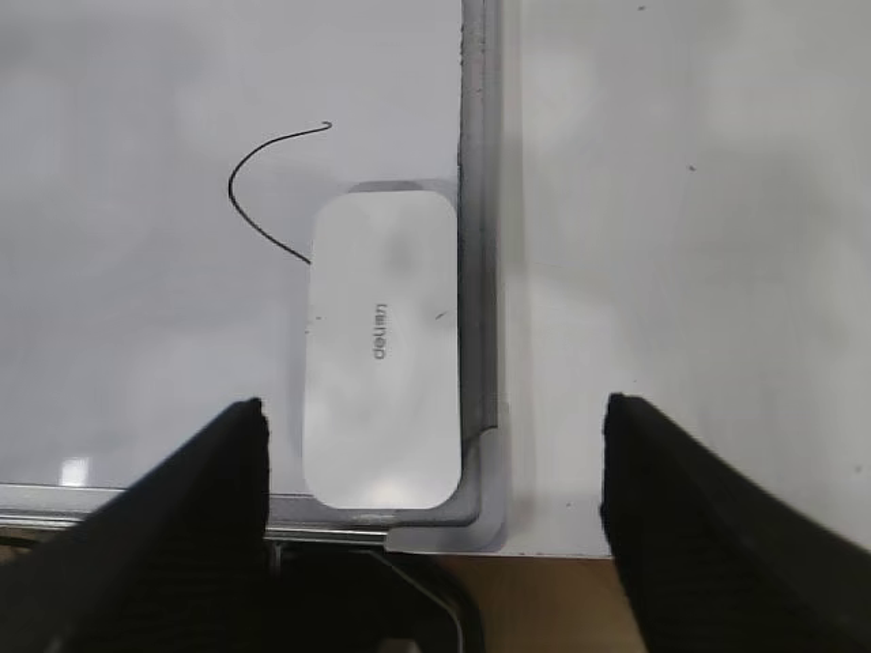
The white eraser at (381,347), left of the hand or right of it?
Left
Compute the distance along the gripper's forward axis from the finger tips to the white eraser at (381,347).
13.1cm
